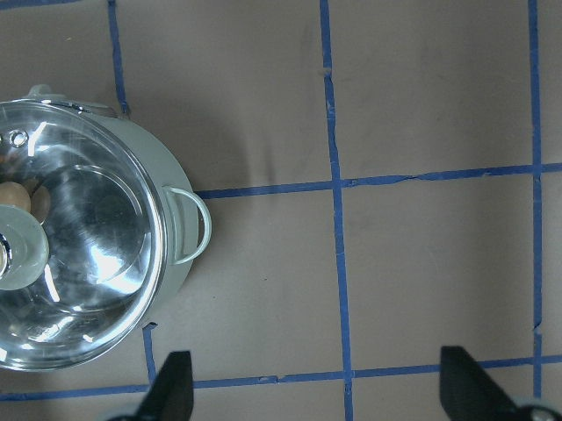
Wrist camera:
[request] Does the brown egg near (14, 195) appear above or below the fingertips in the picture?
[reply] above
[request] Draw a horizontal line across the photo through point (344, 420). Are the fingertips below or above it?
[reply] above
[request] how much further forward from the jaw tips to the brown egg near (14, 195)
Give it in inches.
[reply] 10.4 inches
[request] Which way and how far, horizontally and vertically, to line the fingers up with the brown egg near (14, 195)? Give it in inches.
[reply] left by 11.4 inches, up by 2.0 inches
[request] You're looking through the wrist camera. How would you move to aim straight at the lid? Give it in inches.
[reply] left by 8.9 inches, up by 1.5 inches
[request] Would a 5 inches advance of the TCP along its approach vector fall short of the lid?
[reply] yes
